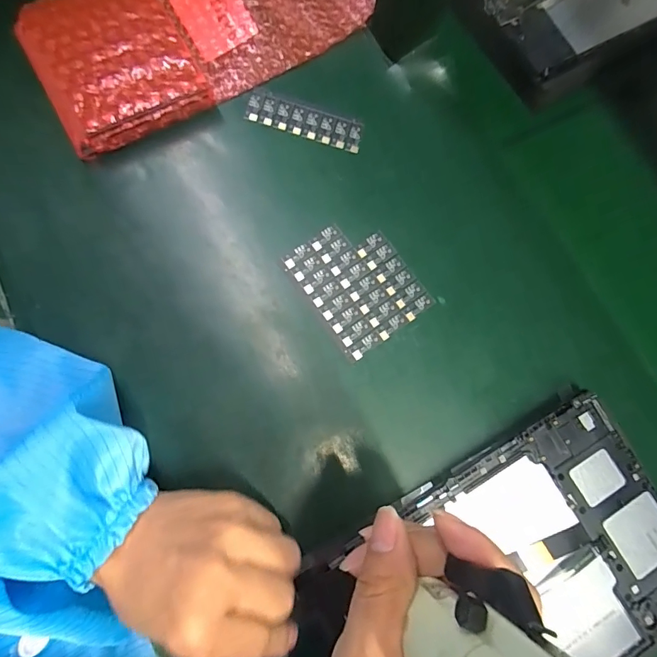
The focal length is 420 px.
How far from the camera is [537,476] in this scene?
10.96 inches

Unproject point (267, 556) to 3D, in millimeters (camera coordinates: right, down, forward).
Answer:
(-32, 120, 220)

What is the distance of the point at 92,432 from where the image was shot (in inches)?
8.50

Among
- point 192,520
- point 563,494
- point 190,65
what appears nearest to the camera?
point 192,520

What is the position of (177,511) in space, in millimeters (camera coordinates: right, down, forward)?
(-82, 99, 227)

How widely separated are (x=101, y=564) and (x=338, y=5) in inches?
16.98

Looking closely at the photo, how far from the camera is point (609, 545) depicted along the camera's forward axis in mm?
273

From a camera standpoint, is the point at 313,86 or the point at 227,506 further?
the point at 313,86

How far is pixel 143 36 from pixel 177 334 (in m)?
0.224

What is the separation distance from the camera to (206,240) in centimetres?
30.9

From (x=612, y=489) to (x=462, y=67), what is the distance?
0.335m

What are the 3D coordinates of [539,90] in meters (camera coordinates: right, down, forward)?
(0.171, -0.193, 0.339)

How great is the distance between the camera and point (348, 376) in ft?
0.981

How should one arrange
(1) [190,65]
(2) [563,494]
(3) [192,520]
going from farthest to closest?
(1) [190,65] → (2) [563,494] → (3) [192,520]

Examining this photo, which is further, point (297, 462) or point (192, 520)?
point (297, 462)

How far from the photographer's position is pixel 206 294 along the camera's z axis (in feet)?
0.991

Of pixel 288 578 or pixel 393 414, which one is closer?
pixel 288 578

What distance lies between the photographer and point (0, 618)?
200mm

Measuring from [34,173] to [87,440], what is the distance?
222mm

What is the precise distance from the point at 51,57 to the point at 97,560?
1.101ft

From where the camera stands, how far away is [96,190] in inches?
12.18

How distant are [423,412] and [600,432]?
0.121 m

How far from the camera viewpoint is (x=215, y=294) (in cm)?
30.2
